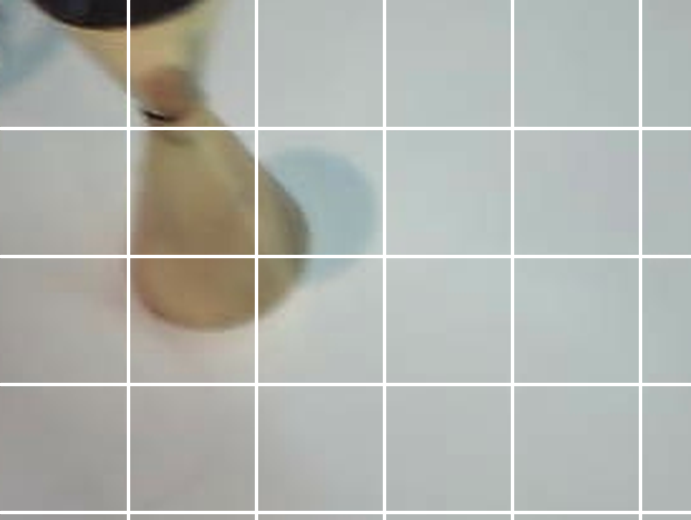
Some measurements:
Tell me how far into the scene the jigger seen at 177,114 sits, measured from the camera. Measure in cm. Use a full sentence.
As far as I can tell, the jigger seen at 177,114 is 26.0 cm from the camera.
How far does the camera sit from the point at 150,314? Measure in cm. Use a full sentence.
Measured from the camera, the point at 150,314 is 32.1 cm away.
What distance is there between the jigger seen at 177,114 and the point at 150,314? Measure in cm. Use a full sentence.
The distance separating the jigger seen at 177,114 and the point at 150,314 is roughly 7.9 cm.
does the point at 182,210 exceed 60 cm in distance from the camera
Nope.
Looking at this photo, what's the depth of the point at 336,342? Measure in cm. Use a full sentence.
Relative to the camera, the point at 336,342 sits at a depth of 31.3 cm.
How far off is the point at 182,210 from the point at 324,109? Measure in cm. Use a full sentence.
The 3D distance between the point at 324,109 and the point at 182,210 comes to 8.0 cm.
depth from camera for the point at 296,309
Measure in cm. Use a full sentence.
Relative to the camera, the point at 296,309 sits at a depth of 31.9 cm.
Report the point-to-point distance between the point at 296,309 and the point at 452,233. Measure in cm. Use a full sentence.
The direct distance between the point at 296,309 and the point at 452,233 works out to 5.0 cm.
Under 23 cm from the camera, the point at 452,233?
Nope.
